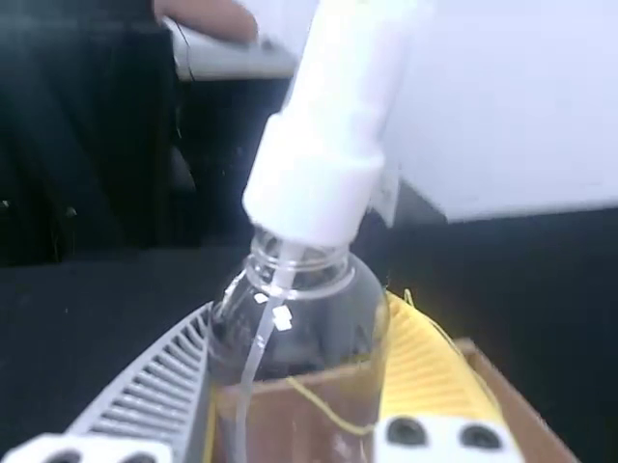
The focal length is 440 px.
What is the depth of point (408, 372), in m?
0.10
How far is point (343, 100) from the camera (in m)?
0.08
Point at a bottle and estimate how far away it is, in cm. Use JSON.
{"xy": [326, 341], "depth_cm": 9.1}
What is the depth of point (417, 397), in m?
0.09
